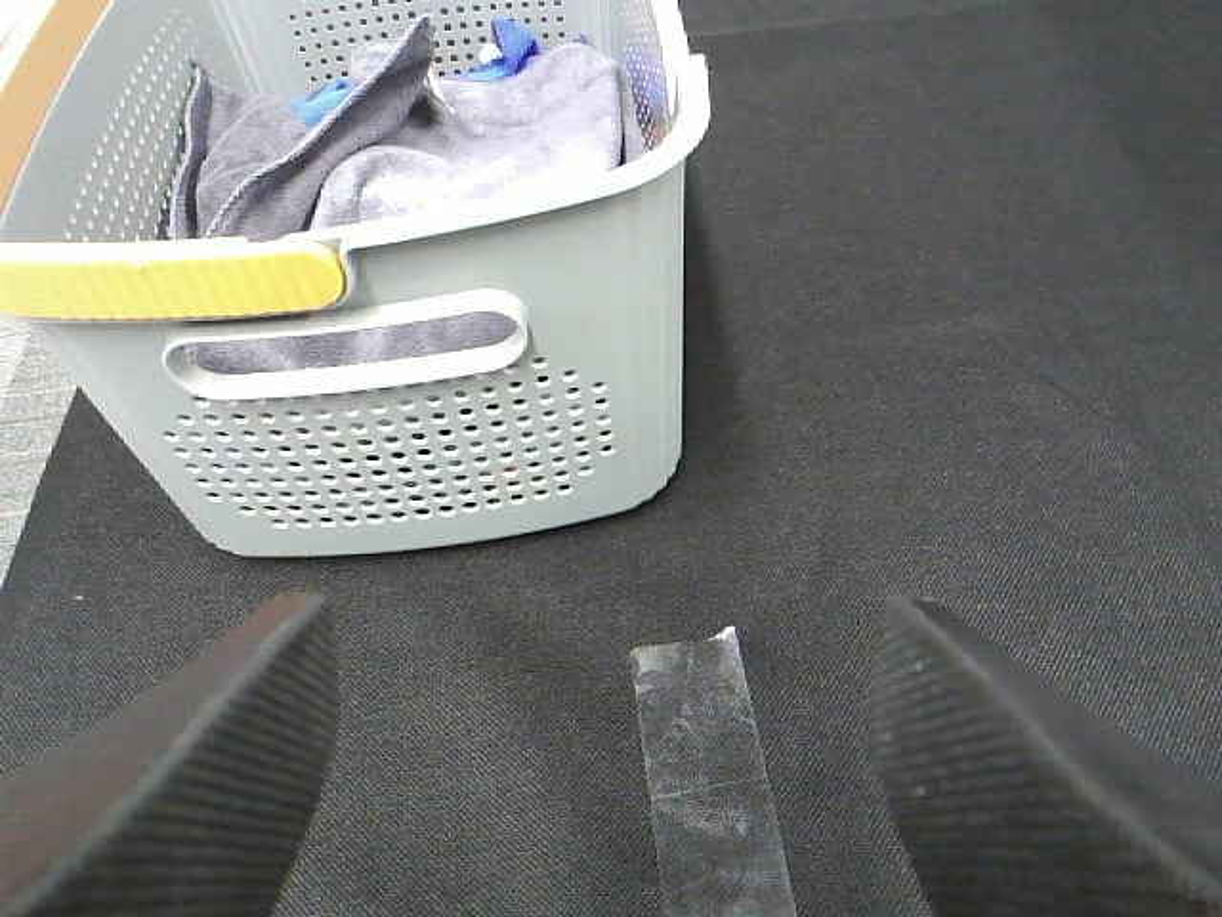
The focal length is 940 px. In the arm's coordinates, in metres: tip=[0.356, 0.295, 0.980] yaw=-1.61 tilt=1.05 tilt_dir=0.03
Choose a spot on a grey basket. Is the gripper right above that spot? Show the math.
Grey basket: at (422, 438)
Going straight down, the gripper lands: below the image
Gap right in the image ~ -0.088 m
Gap up in the image ~ 0.173 m
Image right, in the arm's axes = (cos(yaw), sin(yaw)) = (cos(-1.61), sin(-1.61)) = (-0.039, -0.999)
Image up, in the arm's axes = (-sin(yaw), cos(yaw)) = (0.999, -0.039)
Move = gap right * image right + gap up * image up = -0.088 * (-0.039, -0.999) + 0.173 * (0.999, -0.039) = (0.176, 0.081) m
Goal = tip + move = (0.356, 0.295) + (0.176, 0.081) = (0.532, 0.376) m
Distance to move = sqrt(0.176**2 + 0.081**2) = 0.194 m
Lined up (within 0.02 m)? 0.194 >= 0.02, so no
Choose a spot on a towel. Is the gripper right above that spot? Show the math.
Towel: at (457, 172)
Going straight down, the gripper lands: below the image
Gap right in the image ~ -0.088 m
Gap up in the image ~ 0.327 m
Image right, in the arm's axes = (cos(yaw), sin(yaw)) = (cos(-1.61), sin(-1.61)) = (-0.039, -0.999)
Image up, in the arm's axes = (-sin(yaw), cos(yaw)) = (0.999, -0.039)
Move = gap right * image right + gap up * image up = -0.088 * (-0.039, -0.999) + 0.327 * (0.999, -0.039) = (0.330, 0.075) m
Goal = tip + move = (0.356, 0.295) + (0.330, 0.075) = (0.686, 0.370) m
Distance to move = sqrt(0.330**2 + 0.075**2) = 0.338 m
Lined up (within 0.02 m)? 0.338 >= 0.02, so no
